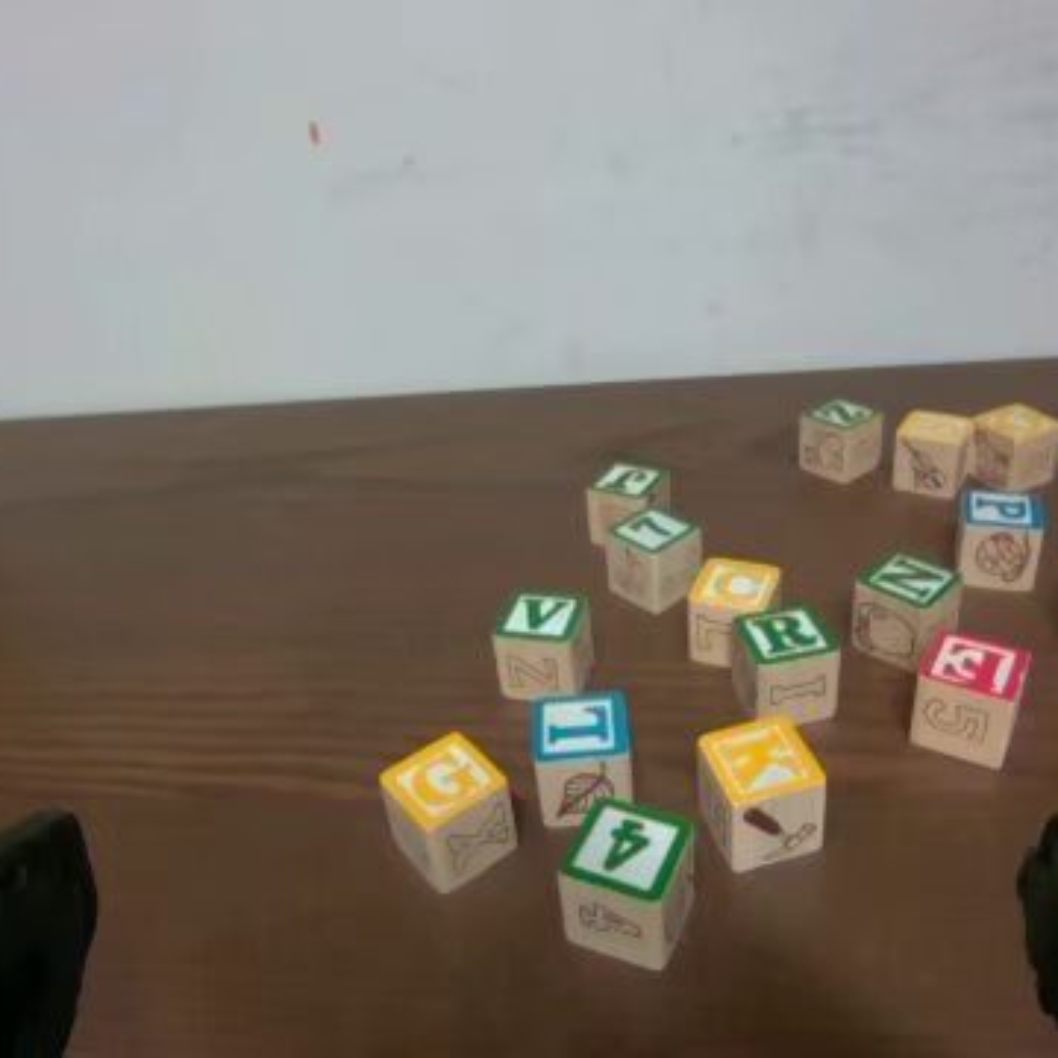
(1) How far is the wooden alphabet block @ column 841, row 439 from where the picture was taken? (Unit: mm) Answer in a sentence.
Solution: Relative to the camera, the wooden alphabet block @ column 841, row 439 sits at a depth of 468 mm.
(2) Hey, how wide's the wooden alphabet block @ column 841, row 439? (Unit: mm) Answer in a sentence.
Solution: The wooden alphabet block @ column 841, row 439 is approximately 39 mm in width.
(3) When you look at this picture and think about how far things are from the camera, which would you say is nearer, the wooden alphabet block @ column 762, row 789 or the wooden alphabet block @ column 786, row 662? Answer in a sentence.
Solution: Looking at the wooden alphabet block @ column 762, row 789 and the wooden alphabet block @ column 786, row 662, the camera sits closer to the wooden alphabet block @ column 762, row 789.
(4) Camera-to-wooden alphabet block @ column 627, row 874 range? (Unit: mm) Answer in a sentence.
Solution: In camera coordinates, the wooden alphabet block @ column 627, row 874 has a depth of 256 mm.
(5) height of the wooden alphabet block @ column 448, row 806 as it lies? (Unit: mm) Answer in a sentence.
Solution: In this pose, the height of the wooden alphabet block @ column 448, row 806 is 31 mm.
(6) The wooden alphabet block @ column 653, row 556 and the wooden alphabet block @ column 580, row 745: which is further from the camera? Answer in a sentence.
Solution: Seen from the camera, of the wooden alphabet block @ column 653, row 556 and the wooden alphabet block @ column 580, row 745 the further one is the wooden alphabet block @ column 653, row 556.
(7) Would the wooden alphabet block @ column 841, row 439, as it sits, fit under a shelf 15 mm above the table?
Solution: No.
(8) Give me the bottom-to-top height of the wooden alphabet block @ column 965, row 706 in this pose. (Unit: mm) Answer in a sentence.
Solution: The wooden alphabet block @ column 965, row 706 rises 31 mm from the table.
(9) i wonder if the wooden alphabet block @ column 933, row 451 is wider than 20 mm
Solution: Yes.
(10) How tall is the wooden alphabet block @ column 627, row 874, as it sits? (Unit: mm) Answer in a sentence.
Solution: The wooden alphabet block @ column 627, row 874 stands 30 mm high.
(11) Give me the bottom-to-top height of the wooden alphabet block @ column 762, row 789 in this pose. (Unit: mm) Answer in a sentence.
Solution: The wooden alphabet block @ column 762, row 789 stands 31 mm high.
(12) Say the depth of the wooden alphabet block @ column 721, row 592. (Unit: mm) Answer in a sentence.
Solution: The wooden alphabet block @ column 721, row 592 lies at roughly 360 mm from the camera.
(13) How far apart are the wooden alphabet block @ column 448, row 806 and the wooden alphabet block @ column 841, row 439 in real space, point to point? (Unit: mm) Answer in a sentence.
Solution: The straight-line distance between the wooden alphabet block @ column 448, row 806 and the wooden alphabet block @ column 841, row 439 is 284 mm.
